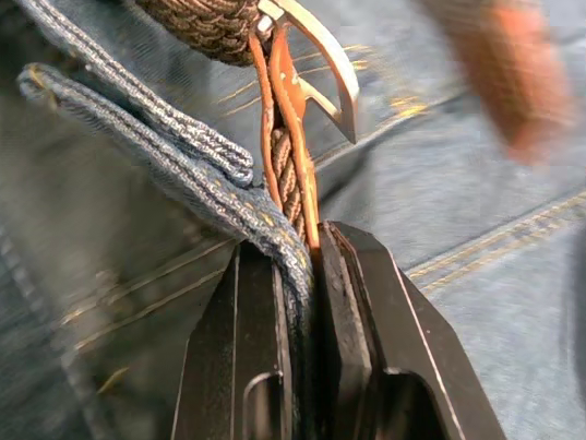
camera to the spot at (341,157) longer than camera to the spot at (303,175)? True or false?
true

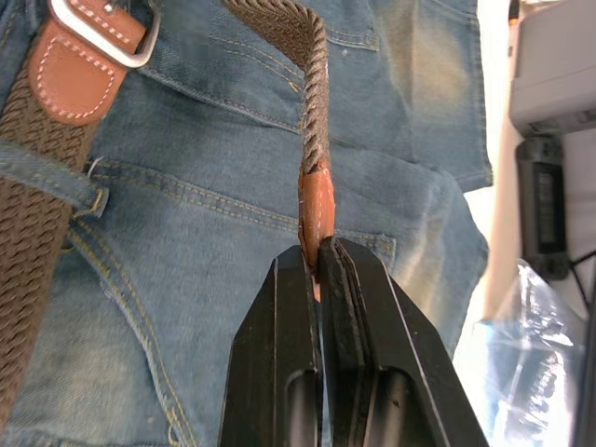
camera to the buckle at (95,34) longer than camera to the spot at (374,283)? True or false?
true

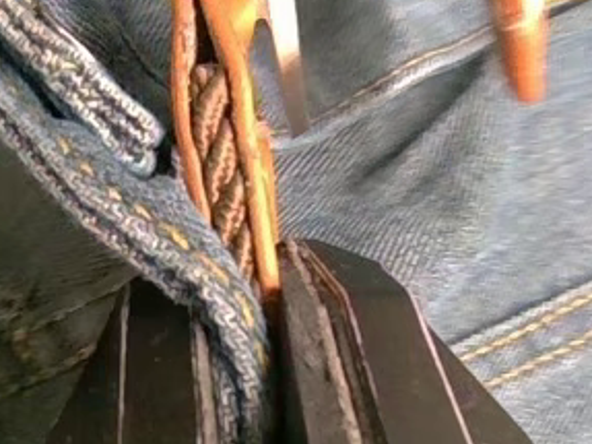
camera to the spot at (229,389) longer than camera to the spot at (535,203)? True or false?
false

